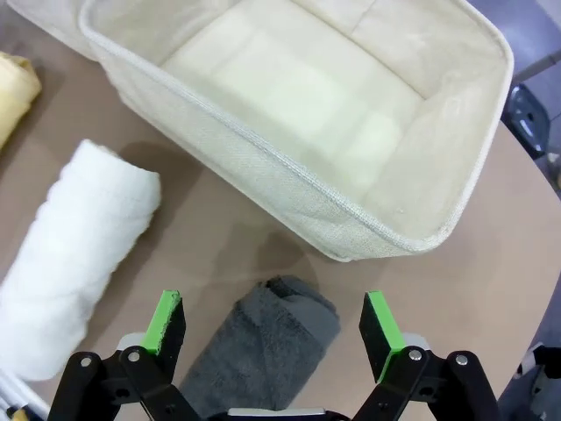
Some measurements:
The point at (365, 273) is farther from the camera than the point at (223, 163) by 6 cm.
In camera coordinates, the point at (150, 153) has a depth of 27 cm.
The real-world distance between the point at (360, 224) and the point at (365, 273) is approximately 13 cm.
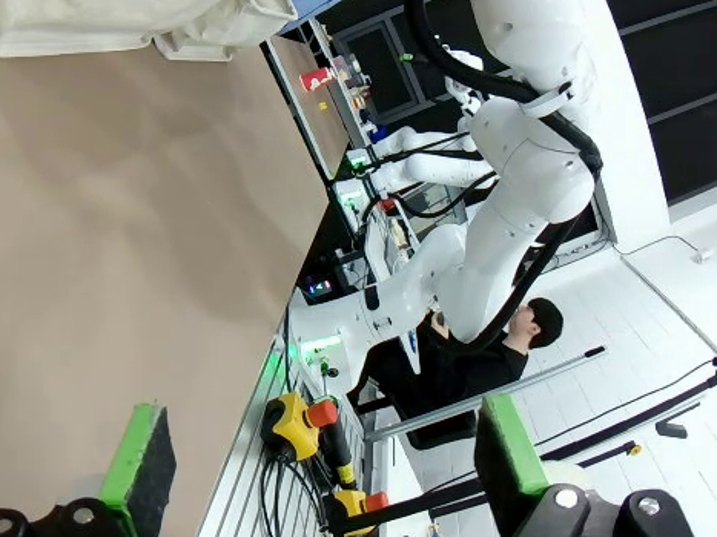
The point at (446, 467) is farther from the camera than the point at (513, 441) by 280 cm.
In camera coordinates, the point at (161, 233) has a depth of 42 cm.
The real-world distance between the point at (221, 51) and the point at (504, 32) is approximately 45 cm.
